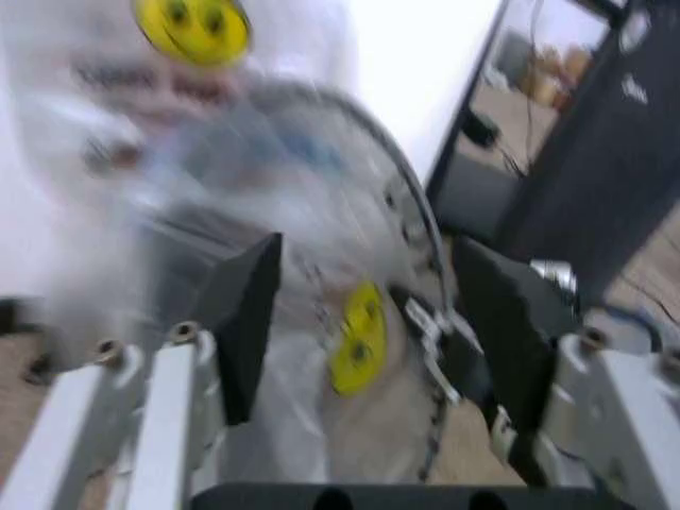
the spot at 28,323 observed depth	46.9 centimetres.
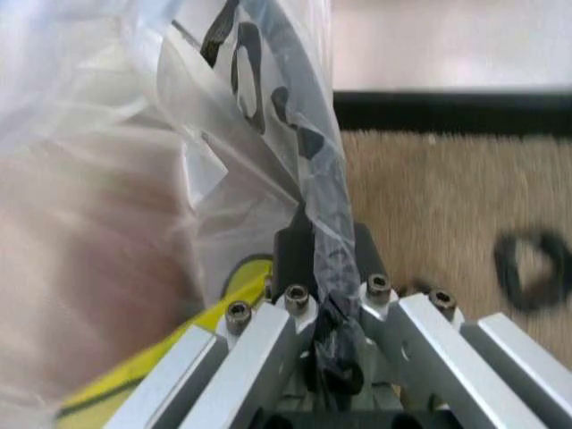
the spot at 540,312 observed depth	24.2 centimetres.
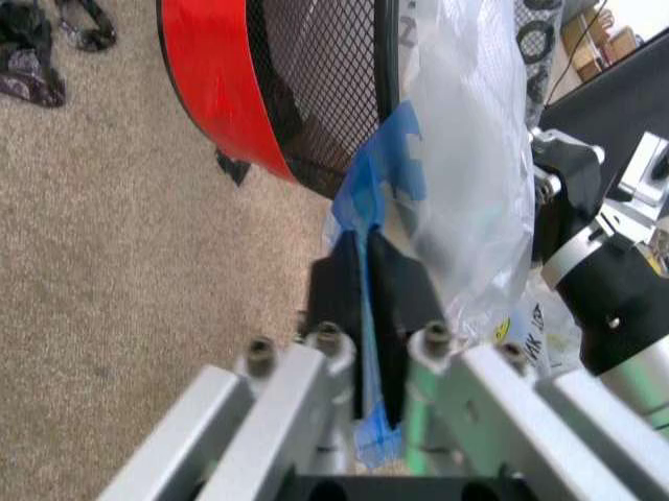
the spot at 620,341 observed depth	22.9 centimetres.
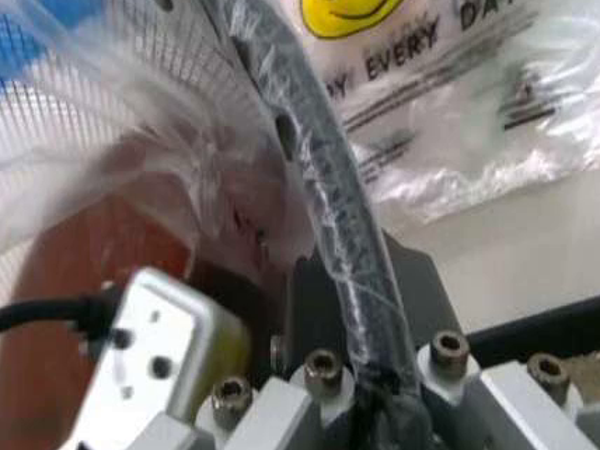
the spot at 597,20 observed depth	31.1 centimetres.
